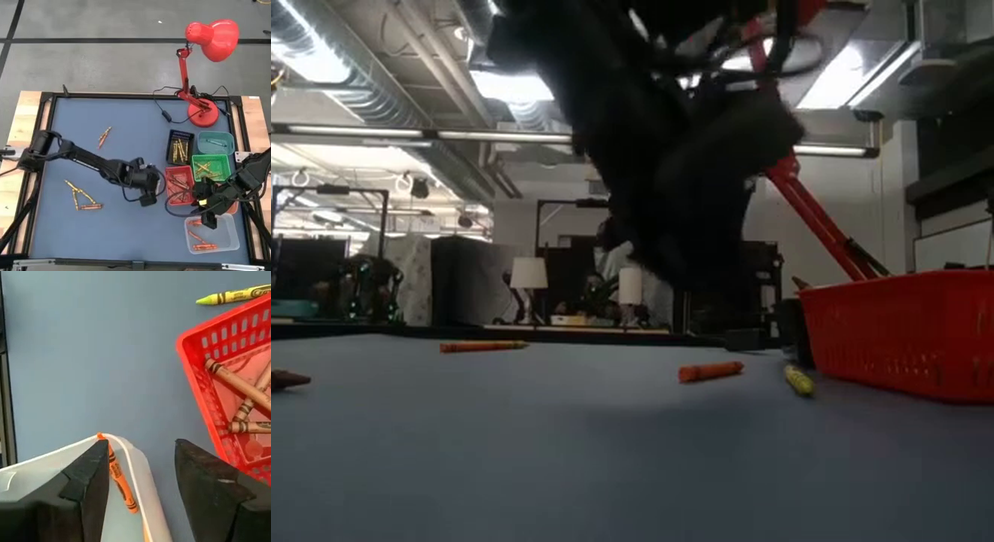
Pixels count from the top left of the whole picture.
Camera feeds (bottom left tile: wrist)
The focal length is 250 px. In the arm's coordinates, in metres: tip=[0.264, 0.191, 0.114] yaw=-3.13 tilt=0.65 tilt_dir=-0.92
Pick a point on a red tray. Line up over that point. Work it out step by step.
Red tray: at (237, 437)
Going straight down, the gripper lands at: (189, 450)
Gap right in the picture ≈ 0.038 m
Gap up in the picture ≈ 0.010 m
Picture right, in the arm's axes = (cos(yaw), sin(yaw)) = (cos(-3.13), sin(-3.13)) = (-1.000, -0.012)
Picture up, in the arm's axes = (-sin(yaw), cos(yaw)) = (0.012, -1.000)
Move = gap right * picture right + gap up * picture up = 0.038 * (-1.000, -0.012) + 0.010 * (0.012, -1.000) = (-0.038, -0.010) m
Target = tip + move = (0.264, 0.191) + (-0.038, -0.010) = (0.226, 0.181) m
Distance to move = sqrt((-0.038)^2 + (-0.010)^2) = 0.039 m
Already lined up (within 0.02 m)? 0.039 >= 0.02, so no
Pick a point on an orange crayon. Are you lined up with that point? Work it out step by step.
Orange crayon: at (121, 480)
Going straight down, the gripper lands at: (189, 450)
Gap right in the picture ≈ -0.044 m
Gap up in the picture ≈ -0.023 m
Picture right, in the arm's axes = (cos(yaw), sin(yaw)) = (cos(-3.13), sin(-3.13)) = (-1.000, -0.012)
Picture up, in the arm's axes = (-sin(yaw), cos(yaw)) = (0.012, -1.000)
Move = gap right * picture right + gap up * picture up = -0.044 * (-1.000, -0.012) + (-0.023) * (0.012, -1.000) = (0.044, 0.024) m
Target = tip + move = (0.264, 0.191) + (0.044, 0.024) = (0.308, 0.215) m
Distance to move = sqrt(0.044^2 + 0.024^2) = 0.050 m
Lined up (within 0.02 m)? 0.050 >= 0.02, so no
